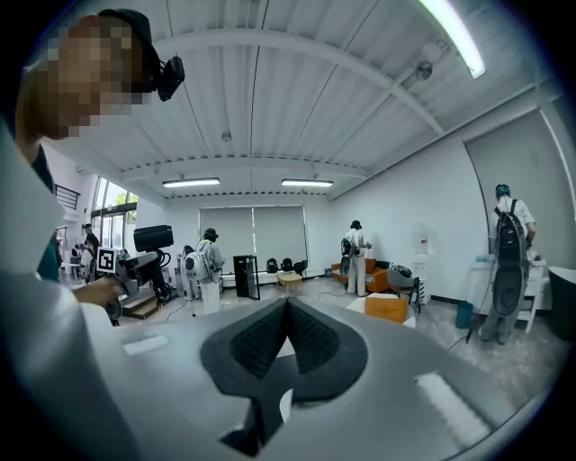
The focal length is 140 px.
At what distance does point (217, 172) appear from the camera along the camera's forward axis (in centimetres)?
269.2

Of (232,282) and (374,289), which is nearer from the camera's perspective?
(374,289)

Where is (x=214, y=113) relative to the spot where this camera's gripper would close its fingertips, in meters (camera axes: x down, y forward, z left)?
(-1.499, 1.159, 0.904)

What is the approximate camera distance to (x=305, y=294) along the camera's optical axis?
318.3cm

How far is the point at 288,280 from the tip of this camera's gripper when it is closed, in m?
3.20

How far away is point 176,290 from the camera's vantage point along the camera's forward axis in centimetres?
297.8

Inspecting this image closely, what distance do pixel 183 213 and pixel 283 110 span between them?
423.2 centimetres

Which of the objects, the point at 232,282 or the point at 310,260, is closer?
the point at 232,282

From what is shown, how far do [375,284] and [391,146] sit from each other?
2.77m

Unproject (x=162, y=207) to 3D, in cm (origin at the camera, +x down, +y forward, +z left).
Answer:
(-74.5, 353.5, 414.6)

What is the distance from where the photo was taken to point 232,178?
10.198 feet

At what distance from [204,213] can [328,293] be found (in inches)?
172.53

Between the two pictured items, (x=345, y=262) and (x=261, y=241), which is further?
(x=261, y=241)

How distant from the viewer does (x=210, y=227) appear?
4.09m

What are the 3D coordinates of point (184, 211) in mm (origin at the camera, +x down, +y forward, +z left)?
(-616, 3800, 3347)

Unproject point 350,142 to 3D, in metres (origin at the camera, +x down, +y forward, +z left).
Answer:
(-1.528, 2.022, -1.095)

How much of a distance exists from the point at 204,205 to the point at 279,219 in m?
2.52

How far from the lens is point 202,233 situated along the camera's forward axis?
157.99 inches

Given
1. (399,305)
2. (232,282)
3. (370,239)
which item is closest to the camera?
(399,305)

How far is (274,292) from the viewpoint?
3512mm

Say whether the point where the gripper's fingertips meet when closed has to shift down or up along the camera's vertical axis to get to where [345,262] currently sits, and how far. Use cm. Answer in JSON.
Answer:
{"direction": "down", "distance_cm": 65.3}

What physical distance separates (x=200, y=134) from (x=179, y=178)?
167.5 centimetres

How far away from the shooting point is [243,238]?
4.29 m

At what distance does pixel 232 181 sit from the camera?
3245 mm

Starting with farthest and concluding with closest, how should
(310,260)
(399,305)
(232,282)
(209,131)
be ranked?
(310,260), (232,282), (209,131), (399,305)

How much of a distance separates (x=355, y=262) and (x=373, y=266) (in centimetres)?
85.3

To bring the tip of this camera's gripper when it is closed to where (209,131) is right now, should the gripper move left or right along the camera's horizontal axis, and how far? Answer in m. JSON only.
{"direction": "left", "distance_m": 1.111}
